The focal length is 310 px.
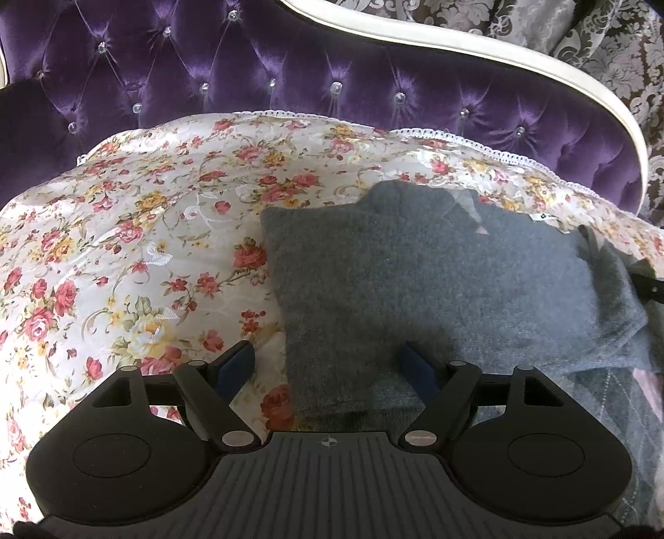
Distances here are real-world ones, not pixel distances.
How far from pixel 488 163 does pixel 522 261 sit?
0.602 feet

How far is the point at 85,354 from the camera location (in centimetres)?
12.8

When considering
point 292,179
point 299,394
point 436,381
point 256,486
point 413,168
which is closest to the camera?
point 256,486

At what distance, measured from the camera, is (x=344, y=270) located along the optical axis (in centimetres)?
17.1

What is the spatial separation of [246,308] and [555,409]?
148 mm

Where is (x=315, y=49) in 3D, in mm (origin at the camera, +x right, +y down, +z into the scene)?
(-16, -306, 334)

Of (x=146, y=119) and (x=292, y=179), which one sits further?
(x=146, y=119)

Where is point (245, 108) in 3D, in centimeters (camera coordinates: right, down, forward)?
(-11.5, -23.6, 37.6)

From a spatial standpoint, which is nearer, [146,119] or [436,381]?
[436,381]

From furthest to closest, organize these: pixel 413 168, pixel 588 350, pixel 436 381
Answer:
1. pixel 413 168
2. pixel 588 350
3. pixel 436 381

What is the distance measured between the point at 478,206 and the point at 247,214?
19.6cm

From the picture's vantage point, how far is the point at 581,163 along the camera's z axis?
0.355 meters

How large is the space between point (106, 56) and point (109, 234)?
311 mm

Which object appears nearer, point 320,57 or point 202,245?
point 202,245

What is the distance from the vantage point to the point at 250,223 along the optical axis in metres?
0.210

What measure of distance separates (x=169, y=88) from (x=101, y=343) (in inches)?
14.56

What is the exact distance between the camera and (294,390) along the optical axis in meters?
0.127

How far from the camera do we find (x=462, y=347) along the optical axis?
14.5 centimetres

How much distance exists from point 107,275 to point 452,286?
0.710ft

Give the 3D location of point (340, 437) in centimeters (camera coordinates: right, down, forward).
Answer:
(0.3, 3.6, 6.2)

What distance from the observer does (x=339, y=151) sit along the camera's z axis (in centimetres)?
29.1

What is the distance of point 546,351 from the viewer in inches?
5.75

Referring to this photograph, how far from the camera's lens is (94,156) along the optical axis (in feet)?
0.988
